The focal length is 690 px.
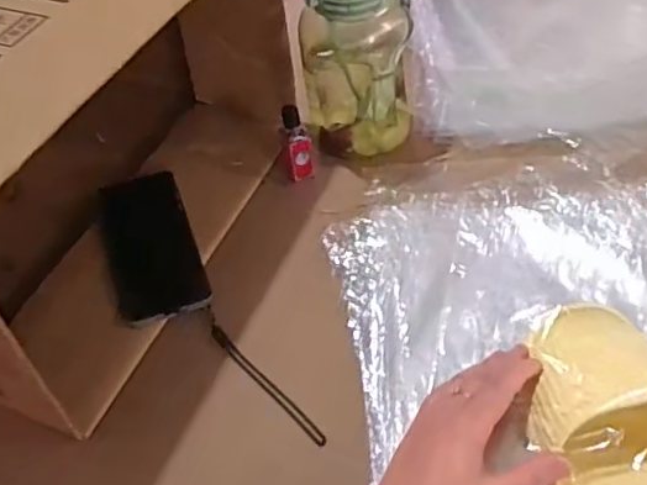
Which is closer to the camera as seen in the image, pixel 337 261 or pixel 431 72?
pixel 337 261

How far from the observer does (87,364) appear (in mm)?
598

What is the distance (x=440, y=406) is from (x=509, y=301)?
0.129 metres

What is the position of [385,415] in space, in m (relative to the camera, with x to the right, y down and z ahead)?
(0.049, 0.131, 0.550)

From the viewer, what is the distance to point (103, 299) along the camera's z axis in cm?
62.7

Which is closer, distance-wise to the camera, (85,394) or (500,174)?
(85,394)

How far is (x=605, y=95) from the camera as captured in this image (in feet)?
2.411

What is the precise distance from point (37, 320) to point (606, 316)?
0.466m

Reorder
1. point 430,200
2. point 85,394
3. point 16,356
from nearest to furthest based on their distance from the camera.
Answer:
point 16,356 < point 85,394 < point 430,200

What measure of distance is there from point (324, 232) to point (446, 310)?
139 millimetres

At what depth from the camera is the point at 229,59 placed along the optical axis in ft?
2.452

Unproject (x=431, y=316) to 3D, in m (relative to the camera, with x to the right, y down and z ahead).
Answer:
(0.093, 0.061, 0.596)

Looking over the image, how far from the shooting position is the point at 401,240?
63.1 cm

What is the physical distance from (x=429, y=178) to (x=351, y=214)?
0.092 m

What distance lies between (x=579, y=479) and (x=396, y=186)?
31.9 centimetres

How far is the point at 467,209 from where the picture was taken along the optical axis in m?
0.657

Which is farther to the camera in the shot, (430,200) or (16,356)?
(430,200)

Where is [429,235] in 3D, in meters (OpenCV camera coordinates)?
(0.097, -0.008, 0.634)

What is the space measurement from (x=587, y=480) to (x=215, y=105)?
542 mm

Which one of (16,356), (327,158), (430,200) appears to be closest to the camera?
(16,356)

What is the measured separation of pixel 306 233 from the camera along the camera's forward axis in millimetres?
665

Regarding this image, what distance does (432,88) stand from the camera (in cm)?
77.3

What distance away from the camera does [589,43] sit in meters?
0.789
